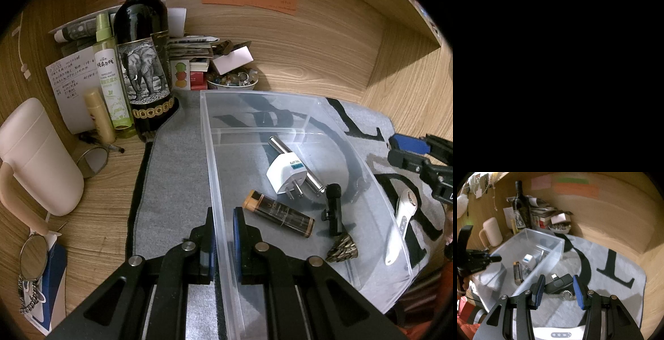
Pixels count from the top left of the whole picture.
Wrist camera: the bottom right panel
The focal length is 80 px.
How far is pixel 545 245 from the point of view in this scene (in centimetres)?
27.2

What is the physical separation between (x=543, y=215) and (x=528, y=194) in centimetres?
26.4

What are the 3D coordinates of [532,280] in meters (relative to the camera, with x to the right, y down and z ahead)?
(-0.052, 0.046, 0.153)

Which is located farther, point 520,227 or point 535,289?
point 520,227

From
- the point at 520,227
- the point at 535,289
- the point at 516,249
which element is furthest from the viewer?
the point at 520,227

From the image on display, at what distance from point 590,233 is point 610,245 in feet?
0.407

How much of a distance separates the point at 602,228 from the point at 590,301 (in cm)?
35.7

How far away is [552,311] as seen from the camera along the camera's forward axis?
159 millimetres

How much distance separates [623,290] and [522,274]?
1.088ft

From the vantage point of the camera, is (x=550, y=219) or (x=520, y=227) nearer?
(x=520, y=227)

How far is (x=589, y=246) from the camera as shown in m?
0.319

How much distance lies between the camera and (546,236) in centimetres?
24.0

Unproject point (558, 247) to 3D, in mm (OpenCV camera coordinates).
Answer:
(1, -27, 212)

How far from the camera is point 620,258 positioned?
0.871 feet

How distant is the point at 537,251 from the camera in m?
0.294

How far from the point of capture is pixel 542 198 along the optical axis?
36.0cm

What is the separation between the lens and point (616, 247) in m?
0.327

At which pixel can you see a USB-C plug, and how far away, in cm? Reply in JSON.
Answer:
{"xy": [559, 283], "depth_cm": 11.9}
